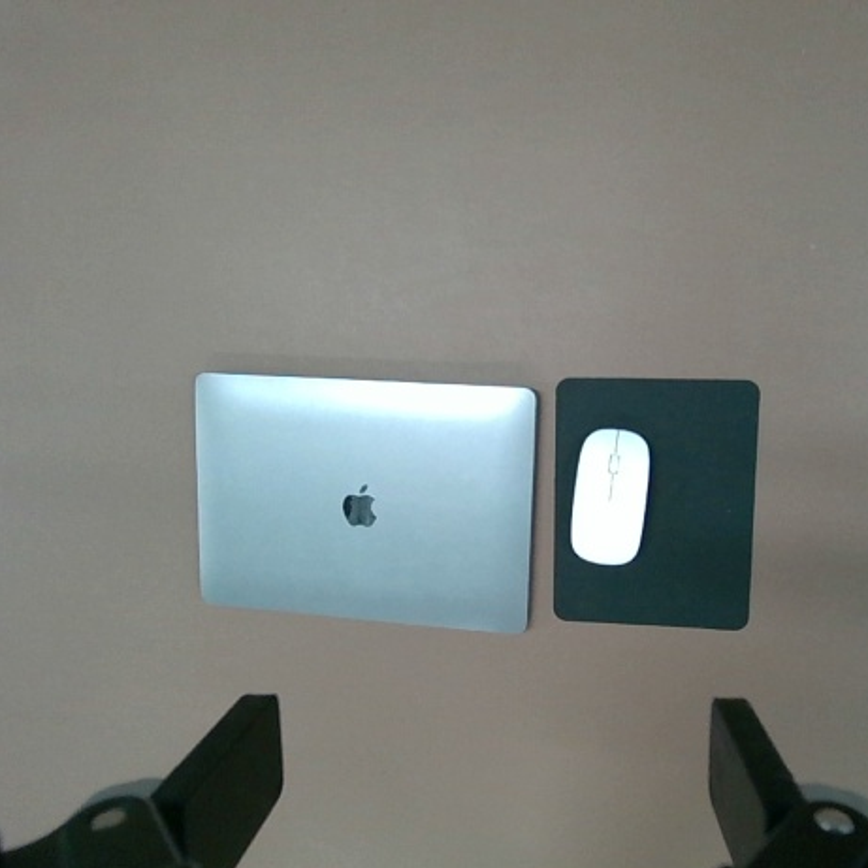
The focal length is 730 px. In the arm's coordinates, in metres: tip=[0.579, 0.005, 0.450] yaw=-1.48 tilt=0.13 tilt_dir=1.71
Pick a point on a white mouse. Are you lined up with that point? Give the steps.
White mouse: pixel (616, 462)
Where the gripper would land: (601, 484)
Error right in the image ≈ 0.013 m
Error up in the image ≈ 0.018 m
Image right, in the arm's axes = (cos(yaw), sin(yaw)) = (cos(-1.48), sin(-1.48)) = (0.091, -0.996)
Image up, in the arm's axes = (-sin(yaw), cos(yaw)) = (0.996, 0.091)
Move = error right * image right + error up * image up = 0.013 * (0.091, -0.996) + 0.018 * (0.996, 0.091) = (0.019, -0.011) m
Target = tip + move = (0.579, 0.005) + (0.019, -0.011) = (0.598, -0.006) m
Length of the move = sqrt(0.019^2 + (-0.011)^2) = 0.022 m
Lined up (within 0.02 m)? 0.022 >= 0.02, so no
